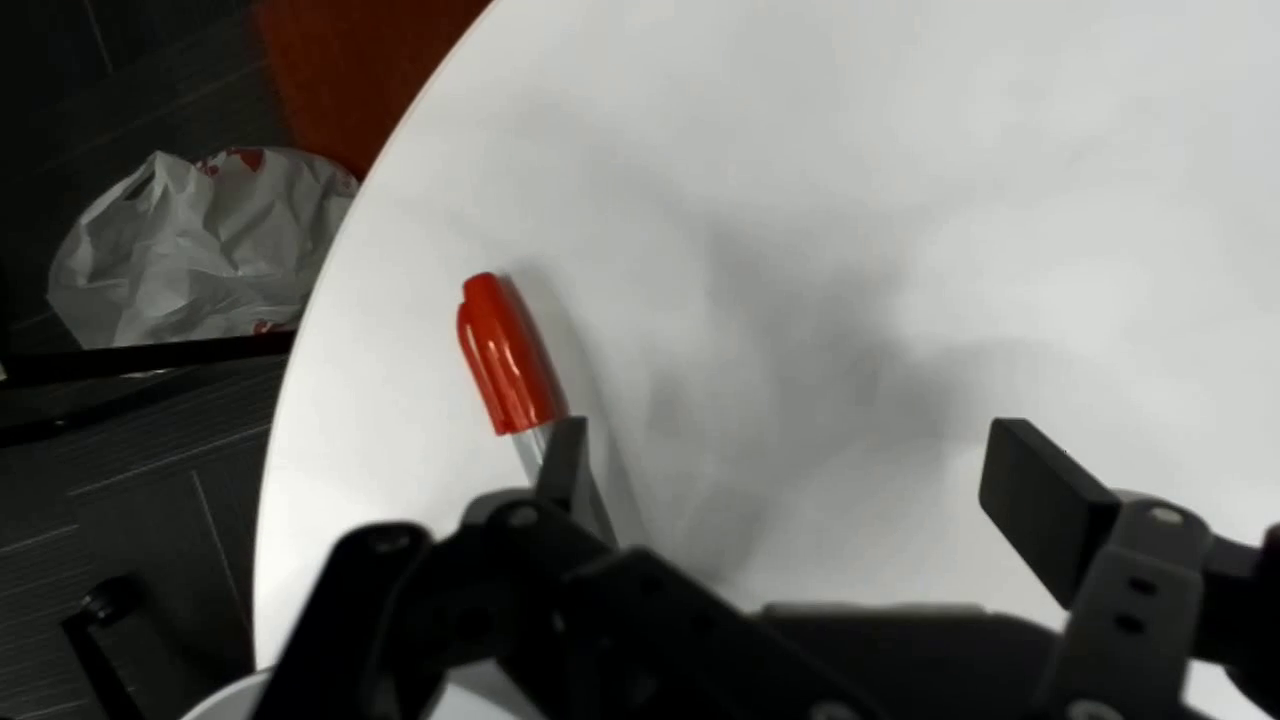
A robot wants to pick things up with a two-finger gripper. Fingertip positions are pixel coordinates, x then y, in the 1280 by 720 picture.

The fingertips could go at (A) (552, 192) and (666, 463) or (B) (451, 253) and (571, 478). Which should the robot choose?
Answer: B

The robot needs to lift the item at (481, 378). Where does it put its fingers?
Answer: [[461, 391], [576, 336]]

